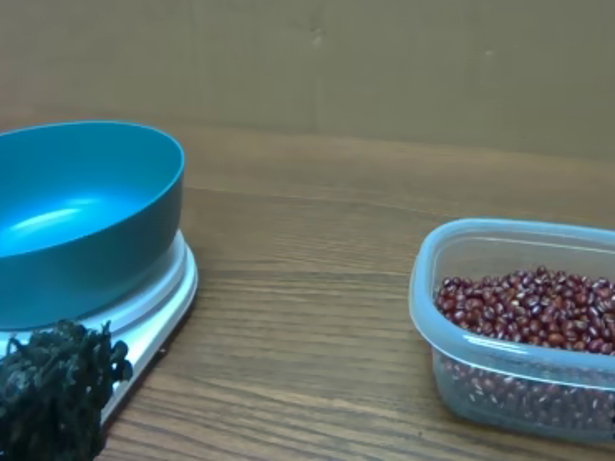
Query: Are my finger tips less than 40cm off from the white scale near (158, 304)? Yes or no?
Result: Yes.
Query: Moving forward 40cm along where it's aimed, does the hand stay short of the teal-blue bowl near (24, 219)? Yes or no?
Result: No.
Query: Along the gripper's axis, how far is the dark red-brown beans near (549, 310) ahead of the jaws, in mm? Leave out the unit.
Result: 165
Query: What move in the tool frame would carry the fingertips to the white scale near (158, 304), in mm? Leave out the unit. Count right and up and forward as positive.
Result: [-134, -145, 189]
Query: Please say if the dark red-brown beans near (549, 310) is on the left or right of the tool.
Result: right
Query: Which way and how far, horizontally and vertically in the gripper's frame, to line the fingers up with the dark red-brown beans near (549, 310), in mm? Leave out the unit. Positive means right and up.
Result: [96, -129]
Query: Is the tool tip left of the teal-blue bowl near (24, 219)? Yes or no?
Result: No.
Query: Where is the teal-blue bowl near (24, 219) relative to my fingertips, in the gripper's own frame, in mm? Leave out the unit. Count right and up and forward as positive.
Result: [-247, -122, 249]
